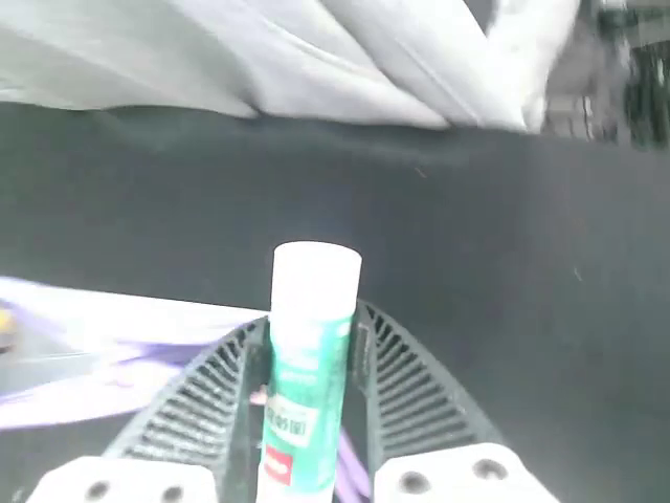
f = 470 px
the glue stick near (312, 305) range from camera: 12.2 cm.
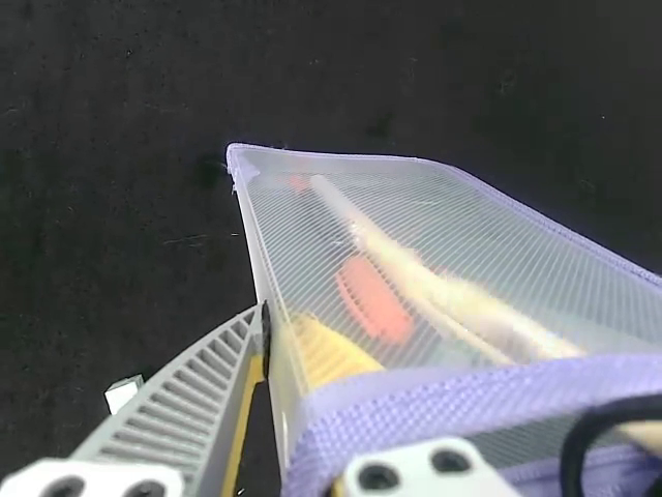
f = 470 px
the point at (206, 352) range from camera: 10.8 cm.
